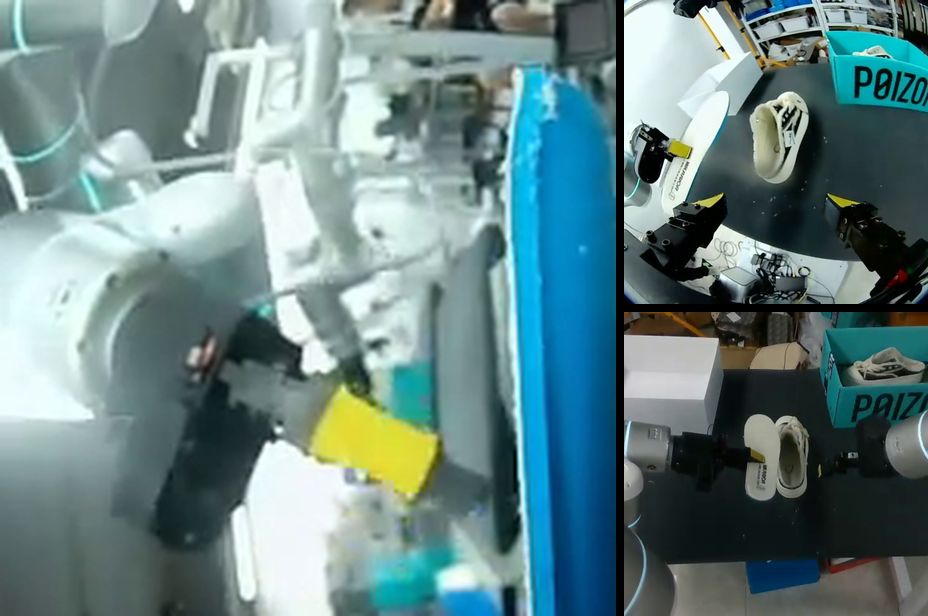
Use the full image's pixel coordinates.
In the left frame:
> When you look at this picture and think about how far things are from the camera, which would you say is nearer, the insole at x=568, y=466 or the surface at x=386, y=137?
The insole at x=568, y=466.
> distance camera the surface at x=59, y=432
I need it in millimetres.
3979 millimetres.
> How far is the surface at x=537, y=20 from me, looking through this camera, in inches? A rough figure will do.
86 inches.
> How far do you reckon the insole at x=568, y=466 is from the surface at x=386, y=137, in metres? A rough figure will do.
4.16 metres.
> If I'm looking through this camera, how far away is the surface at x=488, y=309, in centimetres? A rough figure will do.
132 centimetres.
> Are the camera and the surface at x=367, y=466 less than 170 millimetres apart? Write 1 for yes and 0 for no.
0
